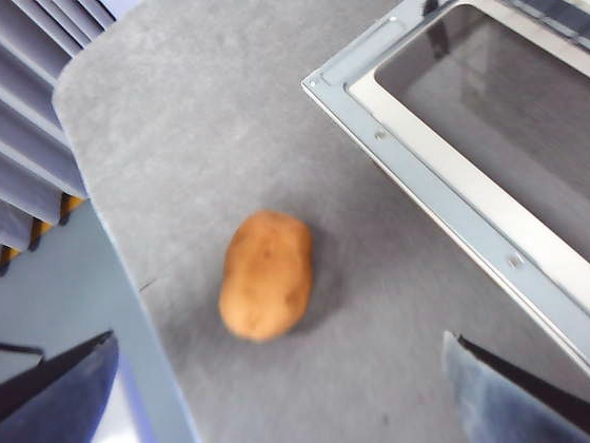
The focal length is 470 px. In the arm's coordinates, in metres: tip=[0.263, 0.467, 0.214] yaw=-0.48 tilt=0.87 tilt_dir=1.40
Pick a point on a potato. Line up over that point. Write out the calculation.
Potato: at (266, 289)
Where the gripper would land: (389, 419)
Gap right in the picture ≈ -0.065 m
Gap up in the picture ≈ 0.075 m
Picture right, in the arm's axes = (cos(yaw), sin(yaw)) = (cos(-0.48), sin(-0.48)) = (0.887, -0.462)
Picture up, in the arm's axes = (-sin(yaw), cos(yaw)) = (0.462, 0.887)
Move = gap right × picture right + gap up × picture up = -0.065 × (0.887, -0.462) + 0.075 × (0.462, 0.887) = (-0.023, 0.097) m
New position = tip + move = (0.263, 0.467) + (-0.023, 0.097) = (0.240, 0.564) m
Distance to move = √((-0.023)² + 0.097²) = 0.100 m
Already lined up (within 0.02 m)? 0.100 ≥ 0.02, so no
